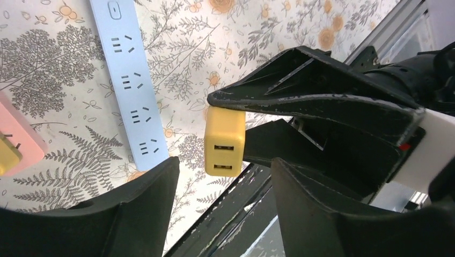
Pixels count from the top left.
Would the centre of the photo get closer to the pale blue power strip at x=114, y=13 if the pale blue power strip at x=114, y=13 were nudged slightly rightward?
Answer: yes
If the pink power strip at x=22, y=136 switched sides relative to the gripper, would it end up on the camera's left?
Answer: no
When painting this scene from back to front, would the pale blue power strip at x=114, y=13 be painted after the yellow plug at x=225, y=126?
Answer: no
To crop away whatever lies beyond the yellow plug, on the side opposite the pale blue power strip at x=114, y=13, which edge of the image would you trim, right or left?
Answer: right
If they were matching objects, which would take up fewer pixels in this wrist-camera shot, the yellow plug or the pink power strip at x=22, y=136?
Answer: the pink power strip
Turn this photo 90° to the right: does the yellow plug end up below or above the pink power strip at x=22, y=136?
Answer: below
